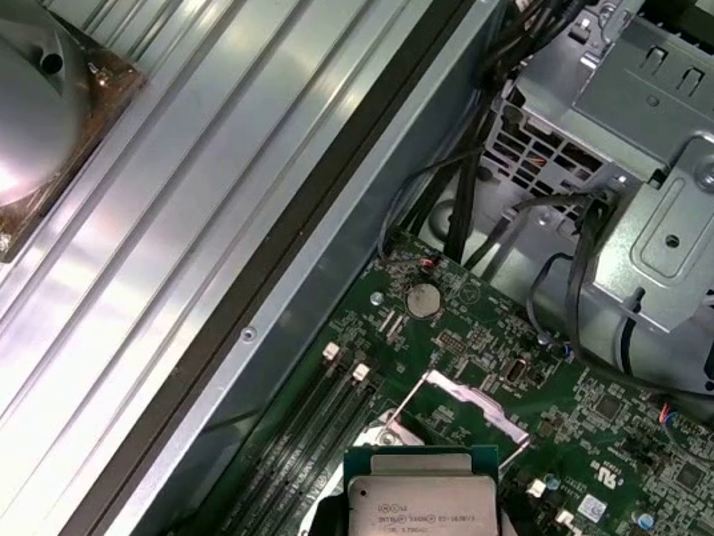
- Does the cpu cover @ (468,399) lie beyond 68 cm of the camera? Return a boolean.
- False
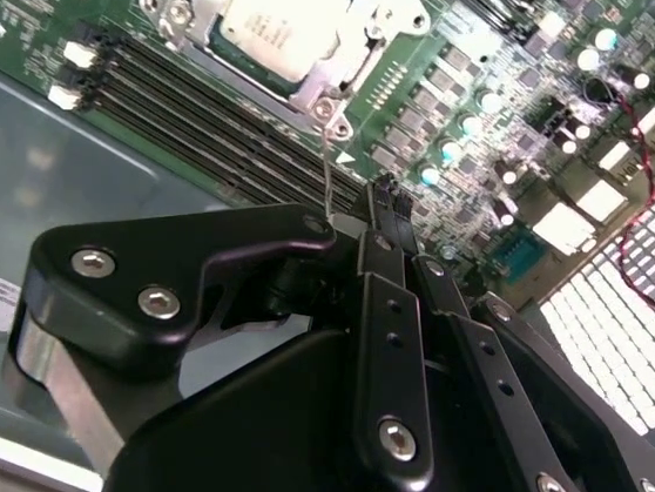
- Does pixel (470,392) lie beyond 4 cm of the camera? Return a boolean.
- True
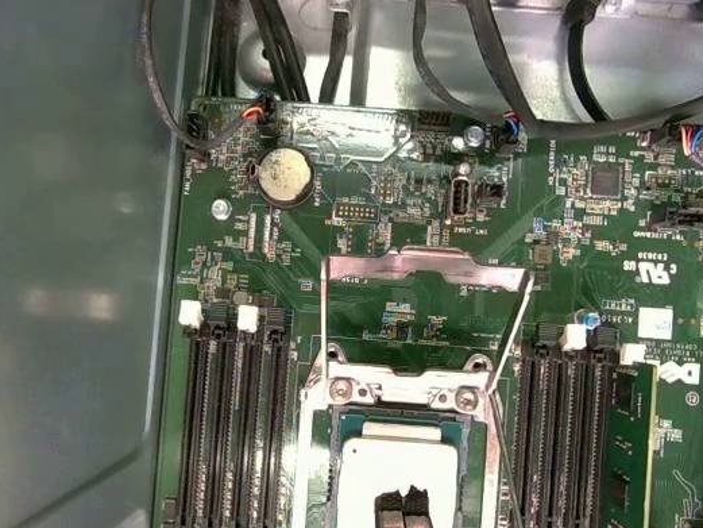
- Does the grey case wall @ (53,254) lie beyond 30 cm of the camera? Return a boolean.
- False
